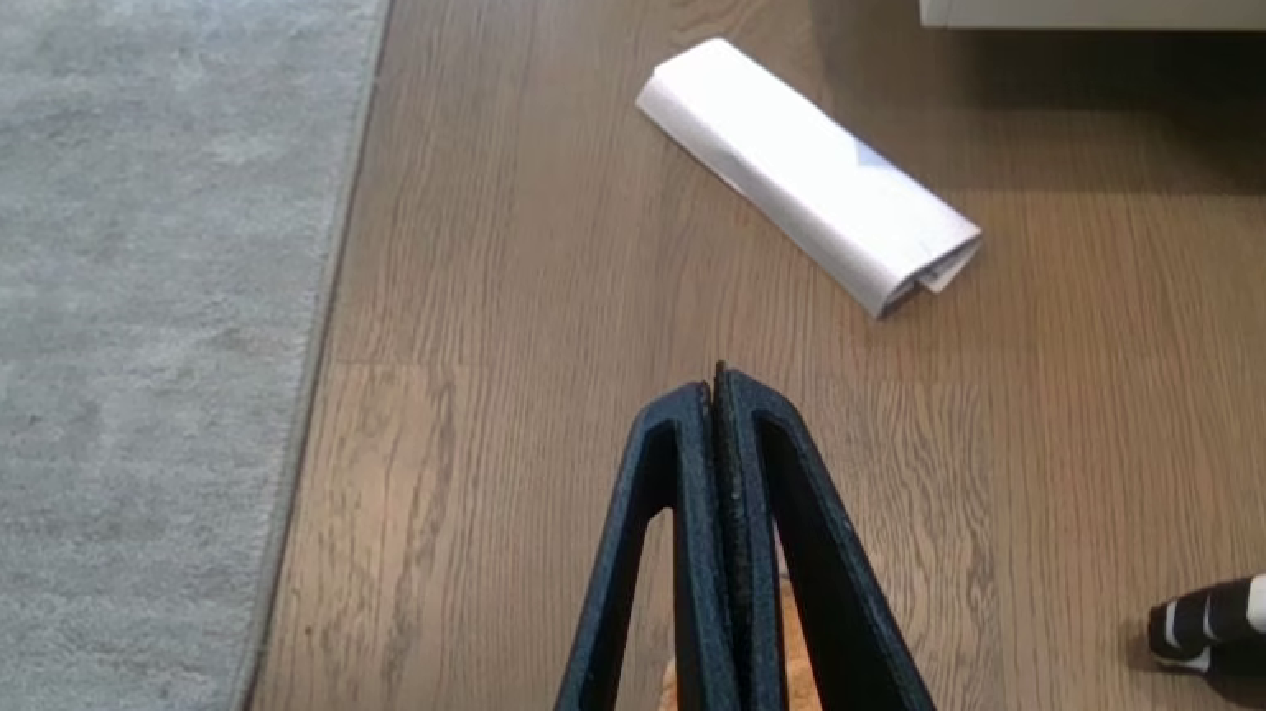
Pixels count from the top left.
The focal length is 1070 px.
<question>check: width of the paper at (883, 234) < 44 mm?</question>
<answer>No.</answer>
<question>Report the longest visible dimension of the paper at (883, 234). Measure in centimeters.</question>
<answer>I make the paper at (883, 234) about 31.1 cm.</answer>
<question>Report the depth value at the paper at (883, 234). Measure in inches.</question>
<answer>It's 33.0 in away.</answer>
